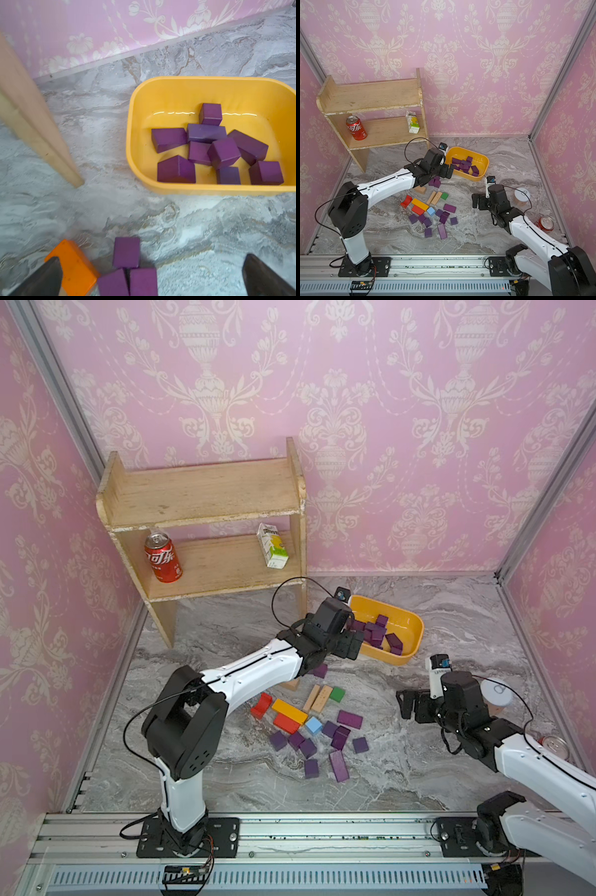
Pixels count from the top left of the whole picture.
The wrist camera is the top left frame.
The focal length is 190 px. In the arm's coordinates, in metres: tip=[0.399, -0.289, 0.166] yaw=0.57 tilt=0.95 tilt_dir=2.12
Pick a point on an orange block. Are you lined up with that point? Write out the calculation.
Orange block: at (74, 270)
Going straight down, the gripper lands at: (148, 262)
Offset right in the image ≈ -0.082 m
Offset up in the image ≈ -0.008 m
Image right, in the arm's axes = (cos(yaw), sin(yaw)) = (cos(0.57), sin(0.57)) = (0.842, 0.540)
Image up, in the arm's axes = (-sin(yaw), cos(yaw)) = (-0.540, 0.842)
Move = offset right × image right + offset up × image up = -0.082 × (0.842, 0.540) + (-0.008) × (-0.540, 0.842) = (-0.065, -0.051) m
Target = tip + move = (0.399, -0.289) + (-0.065, -0.051) = (0.334, -0.340) m
Length of the move = √((-0.065)² + (-0.051)²) = 0.083 m
Lined up (within 0.02 m)? 0.083 ≥ 0.02, so no
